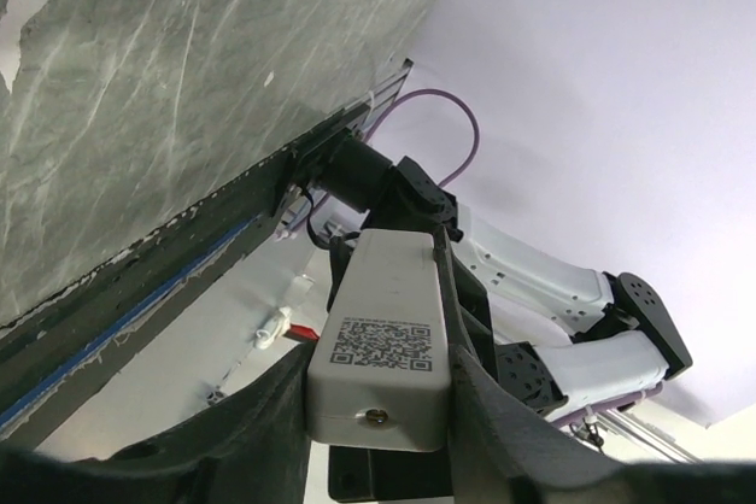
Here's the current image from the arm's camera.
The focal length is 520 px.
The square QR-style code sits 13.4 cm from the camera.
